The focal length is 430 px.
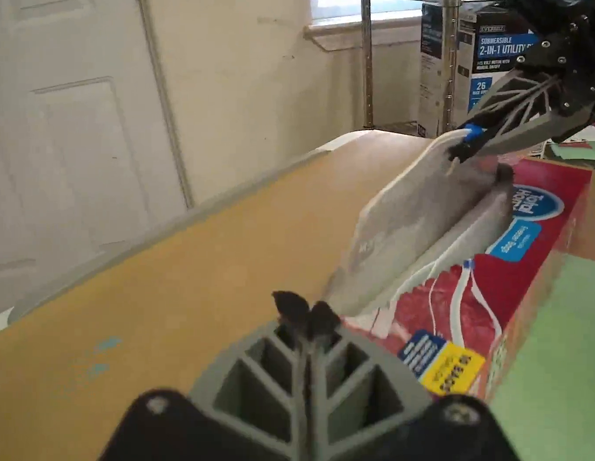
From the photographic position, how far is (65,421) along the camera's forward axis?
9.22 inches

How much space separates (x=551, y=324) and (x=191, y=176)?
1.092 m

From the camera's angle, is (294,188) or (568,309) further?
(294,188)

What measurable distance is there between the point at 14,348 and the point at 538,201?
0.380 meters

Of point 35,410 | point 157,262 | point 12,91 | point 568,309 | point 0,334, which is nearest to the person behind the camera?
point 35,410

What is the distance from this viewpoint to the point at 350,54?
44.25 inches

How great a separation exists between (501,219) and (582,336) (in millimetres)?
94

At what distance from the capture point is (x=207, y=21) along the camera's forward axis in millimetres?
1020

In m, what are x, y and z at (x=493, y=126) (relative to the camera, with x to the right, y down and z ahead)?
(0.119, -0.062, 0.247)

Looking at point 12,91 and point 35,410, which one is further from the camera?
point 12,91

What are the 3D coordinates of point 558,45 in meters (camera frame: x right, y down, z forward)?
(0.159, -0.111, 0.235)

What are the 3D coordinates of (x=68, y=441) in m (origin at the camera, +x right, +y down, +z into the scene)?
(-0.126, 0.117, 0.222)

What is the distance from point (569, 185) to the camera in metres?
0.296

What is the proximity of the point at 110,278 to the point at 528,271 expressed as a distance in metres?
0.310

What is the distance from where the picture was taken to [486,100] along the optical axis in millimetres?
252

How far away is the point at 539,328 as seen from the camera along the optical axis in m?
0.267

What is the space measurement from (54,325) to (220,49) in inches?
36.45

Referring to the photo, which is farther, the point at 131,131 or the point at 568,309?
the point at 131,131

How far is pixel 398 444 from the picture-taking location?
69mm

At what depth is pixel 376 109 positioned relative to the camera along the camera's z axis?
1205 millimetres

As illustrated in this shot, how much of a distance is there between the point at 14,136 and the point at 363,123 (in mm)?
979

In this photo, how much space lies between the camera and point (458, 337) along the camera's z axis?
0.185 meters

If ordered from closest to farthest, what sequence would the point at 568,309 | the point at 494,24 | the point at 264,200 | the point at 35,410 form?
1. the point at 35,410
2. the point at 568,309
3. the point at 264,200
4. the point at 494,24
